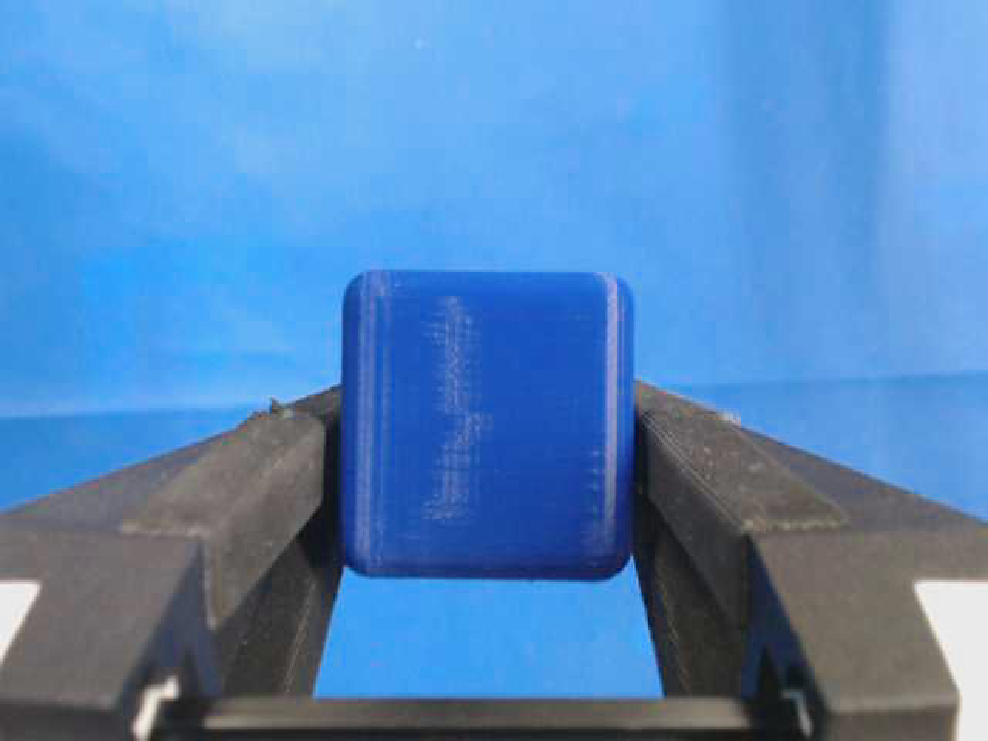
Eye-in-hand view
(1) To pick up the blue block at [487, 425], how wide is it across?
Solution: Around 1.5 inches.
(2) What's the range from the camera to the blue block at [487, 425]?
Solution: Around 5.0 inches.
